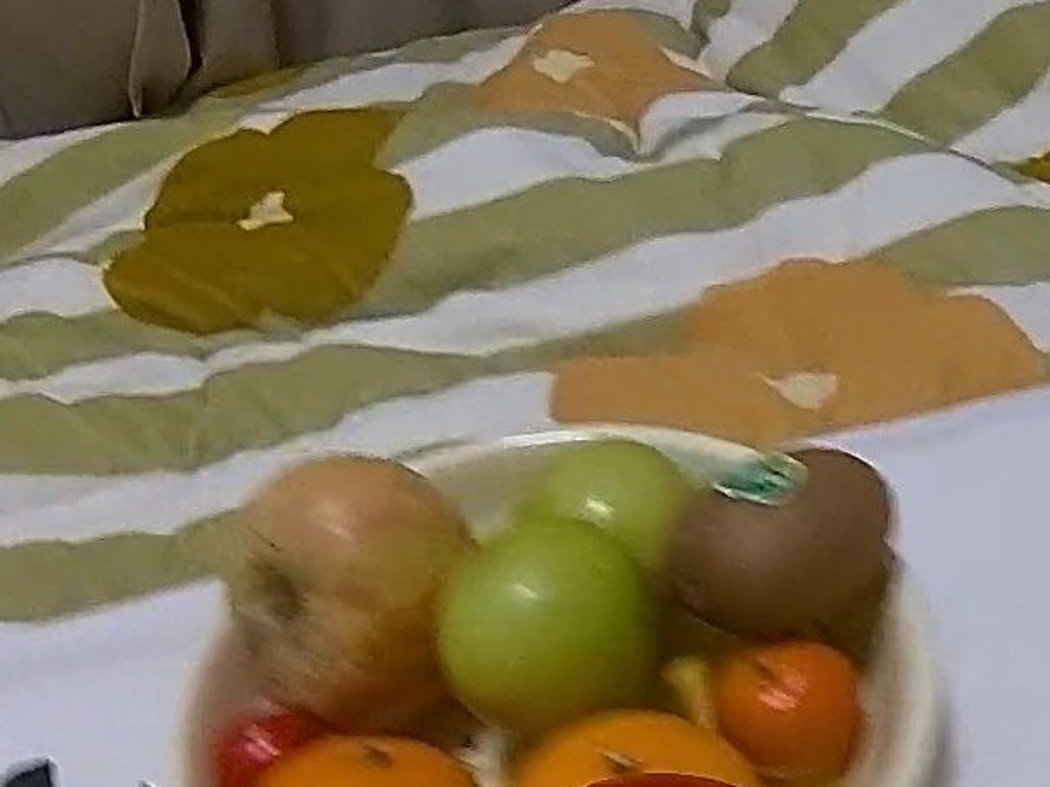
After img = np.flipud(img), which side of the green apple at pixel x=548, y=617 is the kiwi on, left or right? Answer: right
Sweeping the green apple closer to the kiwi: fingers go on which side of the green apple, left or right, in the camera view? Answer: left
